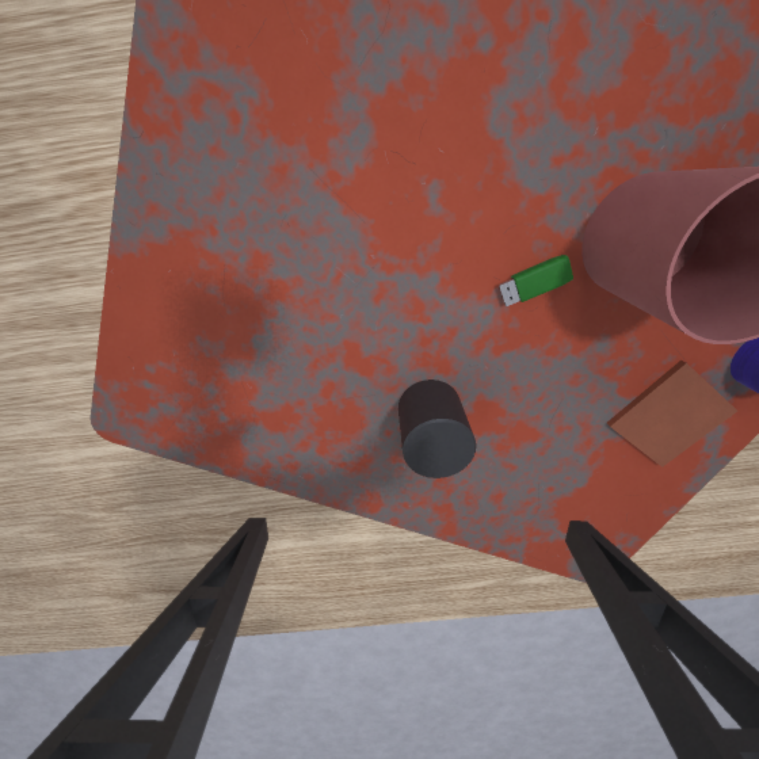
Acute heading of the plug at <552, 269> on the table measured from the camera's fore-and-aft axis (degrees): 67 degrees
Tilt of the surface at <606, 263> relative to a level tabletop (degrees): 88 degrees
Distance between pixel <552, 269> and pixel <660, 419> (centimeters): 14.6 cm
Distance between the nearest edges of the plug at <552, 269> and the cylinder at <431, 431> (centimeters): 6.4 cm
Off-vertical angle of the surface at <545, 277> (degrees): 89 degrees
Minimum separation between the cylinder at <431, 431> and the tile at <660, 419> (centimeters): 10.9 cm
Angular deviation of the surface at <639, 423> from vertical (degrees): 90 degrees
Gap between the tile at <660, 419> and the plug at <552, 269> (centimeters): 10.4 cm
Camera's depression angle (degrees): 63 degrees
